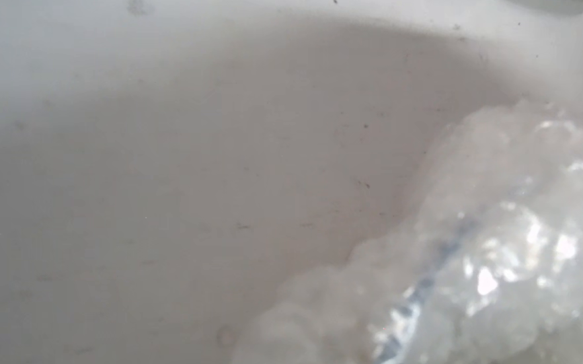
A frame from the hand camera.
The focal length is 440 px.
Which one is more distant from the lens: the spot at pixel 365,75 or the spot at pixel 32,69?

The spot at pixel 365,75

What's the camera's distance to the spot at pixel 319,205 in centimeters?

About 11.0 cm

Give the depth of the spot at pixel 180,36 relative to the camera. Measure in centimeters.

About 10.6 cm

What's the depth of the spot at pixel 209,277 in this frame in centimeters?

About 10.1 cm

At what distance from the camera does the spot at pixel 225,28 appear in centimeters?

About 11.0 cm

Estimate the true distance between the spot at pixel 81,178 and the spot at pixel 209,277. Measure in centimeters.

About 3.0 cm

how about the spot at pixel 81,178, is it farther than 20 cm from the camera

No

